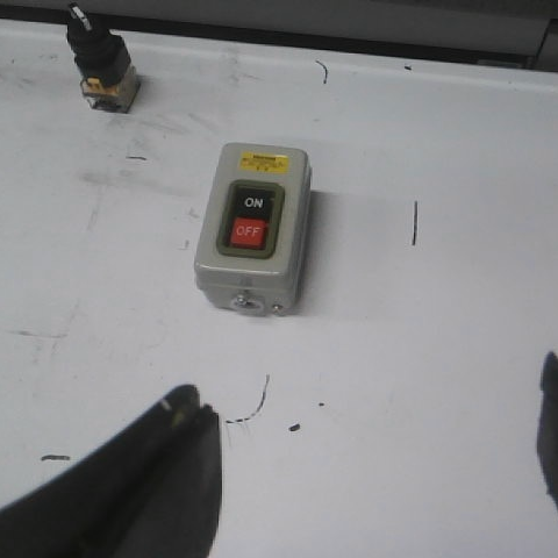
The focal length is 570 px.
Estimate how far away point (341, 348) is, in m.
0.35
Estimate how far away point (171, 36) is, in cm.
48.1
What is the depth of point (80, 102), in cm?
44.1
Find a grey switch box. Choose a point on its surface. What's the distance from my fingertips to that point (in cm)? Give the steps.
Where the fingertips would meet: pixel (378, 422), depth ≈ 11.7 cm
Grey switch box: pixel (252, 237), depth ≈ 32.8 cm
Forward = object depth - fingertip depth = 32.8 - 11.7 = 21.1 cm
Right of the fingertips ≈ -6.7 cm
Down from the fingertips ≈ -4.8 cm
Straight-line distance = sqrt(forward^2 + right^2 + down^2) = sqrt(21.1^2 + (-6.7)^2 + (-4.8)^2) = 22.7 cm
